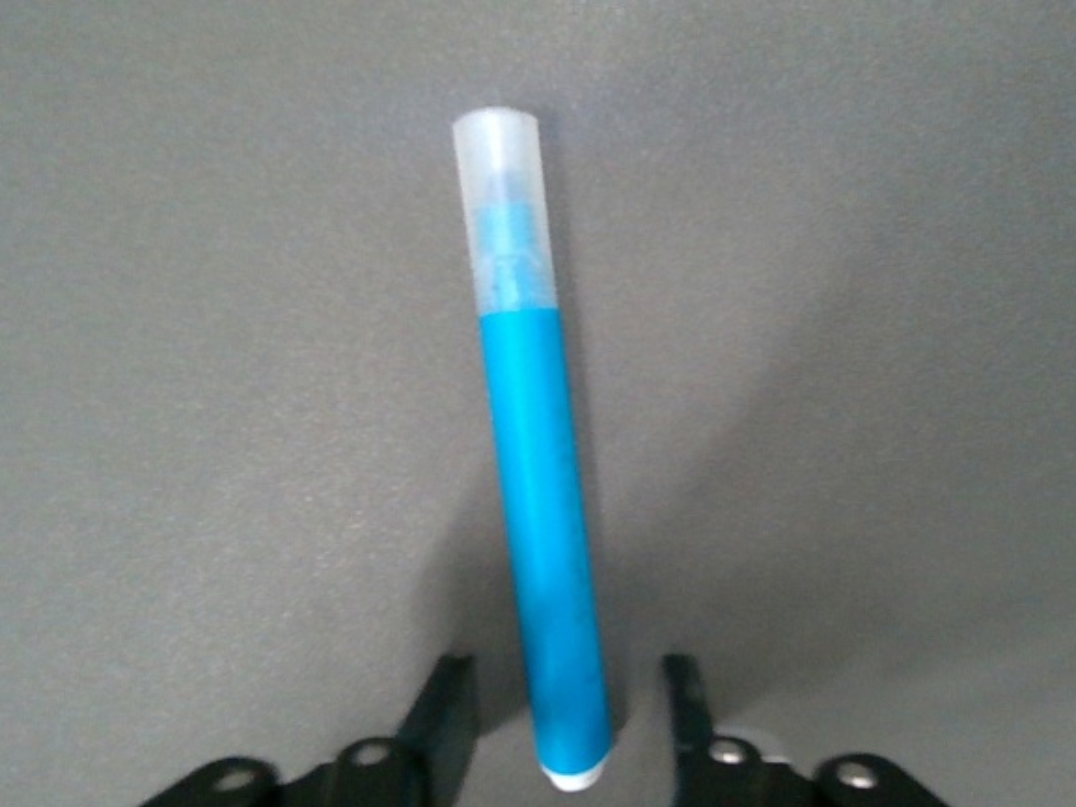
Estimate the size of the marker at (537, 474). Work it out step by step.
Actual size ≈ 13.2 cm
Opposite edges: (492, 108), (577, 788)
Apparent size = √((577 - 492)² + (788 - 108)²) = 685 px
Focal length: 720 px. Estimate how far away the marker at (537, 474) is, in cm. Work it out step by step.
Distance = focal length · actual size / apparent size = 720 · 13.2 / 685 = 13.9 cm
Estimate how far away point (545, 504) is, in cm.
13.6
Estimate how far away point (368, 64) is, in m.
0.134
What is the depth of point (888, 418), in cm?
14.8
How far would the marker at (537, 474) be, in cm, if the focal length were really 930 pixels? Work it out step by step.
Distance = focal length · actual size / apparent size = 930 · 13.2 / 685 = 17.9 cm
